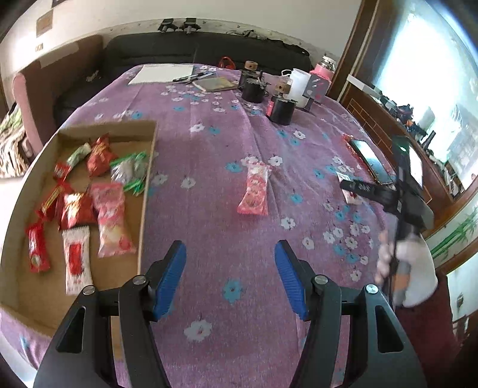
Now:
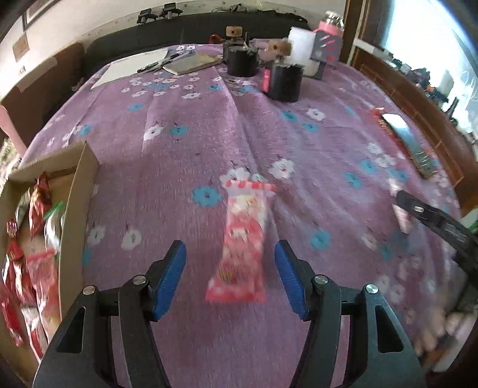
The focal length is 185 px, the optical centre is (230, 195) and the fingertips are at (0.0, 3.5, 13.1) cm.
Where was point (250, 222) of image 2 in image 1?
[260, 178]
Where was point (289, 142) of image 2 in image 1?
[280, 148]
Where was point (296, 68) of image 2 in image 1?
[291, 103]
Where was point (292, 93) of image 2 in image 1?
[286, 119]
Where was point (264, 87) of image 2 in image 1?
[268, 113]
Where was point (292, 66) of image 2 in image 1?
[288, 101]
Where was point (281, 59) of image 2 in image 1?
[282, 95]
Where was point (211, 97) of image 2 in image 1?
[233, 113]
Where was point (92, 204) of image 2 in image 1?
[155, 162]
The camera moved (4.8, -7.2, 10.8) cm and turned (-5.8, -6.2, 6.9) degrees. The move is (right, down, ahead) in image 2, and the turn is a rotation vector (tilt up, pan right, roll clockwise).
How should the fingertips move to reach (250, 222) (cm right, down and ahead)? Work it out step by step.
Same point in image 1: (260, 178)
Lens distortion: small
Without the rotation = (260, 178) rotated by (5.8, 6.2, -6.9) degrees = (278, 153)
Disparity in y = 153 - 222 = -69 px
Pixels from centre = 153 - 195 = -42 px
Depth = (focal length · move down - pixels from centre · move ahead) / disparity = (185 · (-7.2) - (-42) · 10.8) / (-69) = (-1332 - (-453.6)) / (-69) = -878.4 / (-69) = 12.7 cm
Right of the camera = (x - centre x) · depth / focal length = (250 - 230) · 12.7 / 185 = 1.4 cm
Down from the camera = (y - centre y) · depth / focal length = (222 - 195) · 12.7 / 185 = 1.9 cm
Offset = (right, down, depth) - fingertips = (1.4, 1.9, 12.7) - (0.0, 3.5, 13.1) = (1.4, -1.6, -0.4) cm
Between the fingers? maybe
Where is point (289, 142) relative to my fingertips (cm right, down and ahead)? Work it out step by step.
Same point in image 1: (280, 148)
Lens distortion: too large to triangulate
Depth by eye ≈ 19.2 cm
Right of the camera ≈ 6.6 cm
Down from the camera ≈ -6.0 cm
Offset = (right, down, depth) - fingertips = (6.6, -6.0, 19.2) - (0.0, 3.5, 13.1) = (6.6, -9.5, 6.1) cm
Between the fingers? no
